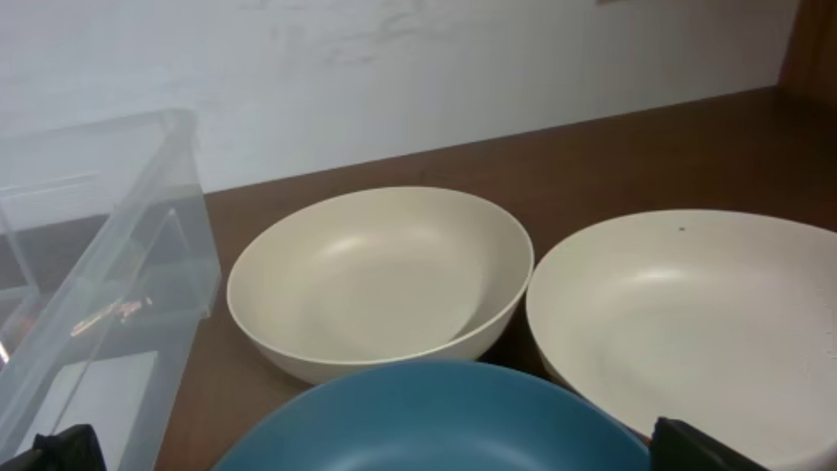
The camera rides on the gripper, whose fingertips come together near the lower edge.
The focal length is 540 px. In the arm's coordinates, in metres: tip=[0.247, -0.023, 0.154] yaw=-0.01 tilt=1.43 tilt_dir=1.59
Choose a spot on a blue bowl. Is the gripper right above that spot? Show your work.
Blue bowl: at (431, 458)
Where the gripper would land: below the image
Offset right in the image ~ 0.011 m
Offset up in the image ~ 0.113 m
Image right, in the arm's axes = (cos(yaw), sin(yaw)) = (cos(-0.01), sin(-0.01)) = (1.000, -0.010)
Image up, in the arm's axes = (-sin(yaw), cos(yaw)) = (0.010, 1.000)
Move = offset right * image right + offset up * image up = 0.011 * (1.000, -0.010) + 0.113 * (0.010, 1.000) = (0.012, 0.113) m
Goal = tip + move = (0.247, -0.023) + (0.012, 0.113) = (0.259, 0.090) m
Distance to move = sqrt(0.012**2 + 0.113**2) = 0.114 m
Lined up (within 0.02 m)? 0.114 >= 0.02, so no
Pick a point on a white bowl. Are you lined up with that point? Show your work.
White bowl: at (380, 281)
Where the gripper would land: below the image
Offset right in the image ~ -0.015 m
Offset up in the image ~ 0.284 m
Image right, in the arm's axes = (cos(yaw), sin(yaw)) = (cos(-0.01), sin(-0.01)) = (1.000, -0.010)
Image up, in the arm's axes = (-sin(yaw), cos(yaw)) = (0.010, 1.000)
Move = offset right * image right + offset up * image up = -0.015 * (1.000, -0.010) + 0.284 * (0.010, 1.000) = (-0.012, 0.284) m
Goal = tip + move = (0.247, -0.023) + (-0.012, 0.284) = (0.235, 0.261) m
Distance to move = sqrt((-0.012)**2 + 0.284**2) = 0.284 m
Lined up (within 0.02 m)? 0.284 >= 0.02, so no
